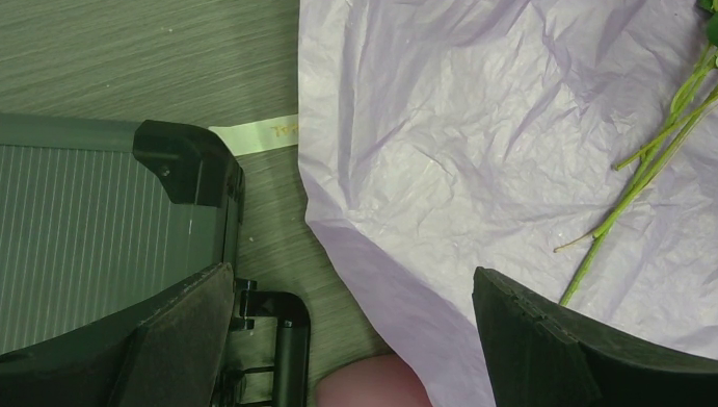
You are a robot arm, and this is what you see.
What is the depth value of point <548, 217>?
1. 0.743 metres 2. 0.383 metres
2.
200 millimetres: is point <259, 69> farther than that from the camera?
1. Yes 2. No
1.
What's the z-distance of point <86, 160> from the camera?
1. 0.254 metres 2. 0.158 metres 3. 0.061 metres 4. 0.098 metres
1.
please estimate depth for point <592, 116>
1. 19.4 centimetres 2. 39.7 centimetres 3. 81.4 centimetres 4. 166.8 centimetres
2.
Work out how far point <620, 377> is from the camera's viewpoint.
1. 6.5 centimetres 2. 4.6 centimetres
1.
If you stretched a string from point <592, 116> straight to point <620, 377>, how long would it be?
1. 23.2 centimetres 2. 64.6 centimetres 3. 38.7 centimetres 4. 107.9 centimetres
3.
